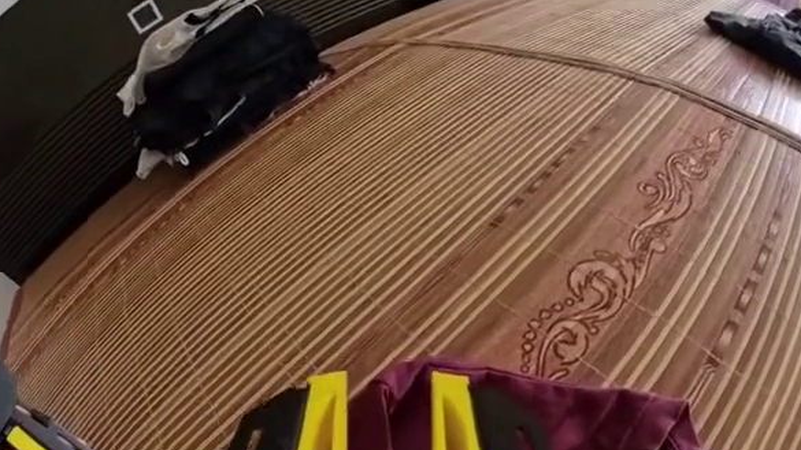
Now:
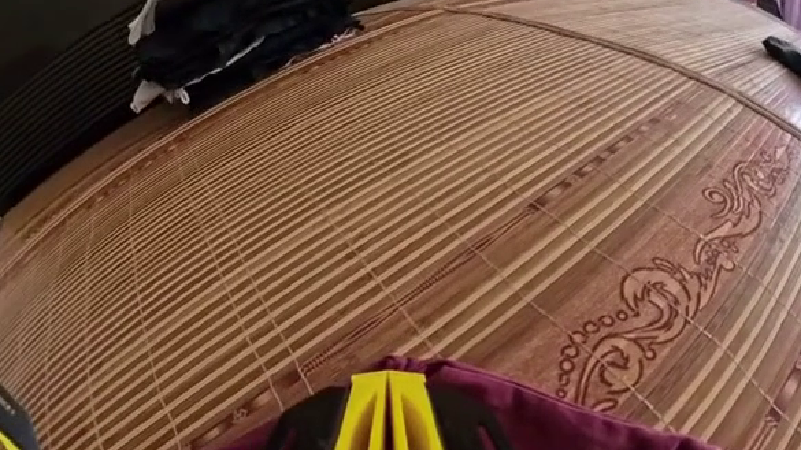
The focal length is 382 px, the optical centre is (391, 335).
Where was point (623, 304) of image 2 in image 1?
[570, 292]
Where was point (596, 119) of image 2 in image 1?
[544, 136]
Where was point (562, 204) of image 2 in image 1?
[517, 217]
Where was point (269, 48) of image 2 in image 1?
[253, 104]
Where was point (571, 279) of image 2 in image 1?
[527, 281]
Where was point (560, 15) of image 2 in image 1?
[511, 32]
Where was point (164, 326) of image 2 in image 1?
[210, 363]
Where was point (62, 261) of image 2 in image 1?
[100, 321]
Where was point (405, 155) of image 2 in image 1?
[387, 195]
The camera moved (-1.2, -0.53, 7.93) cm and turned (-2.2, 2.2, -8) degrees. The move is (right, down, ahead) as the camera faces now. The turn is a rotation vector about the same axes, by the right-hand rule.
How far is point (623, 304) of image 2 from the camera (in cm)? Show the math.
In image 1: (570, 292)
Lens distortion: too large to triangulate
Depth by eye ≈ 23.3 cm
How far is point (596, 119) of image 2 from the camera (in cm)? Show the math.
In image 1: (544, 136)
Lens distortion: too large to triangulate
Depth by eye ≈ 34.3 cm
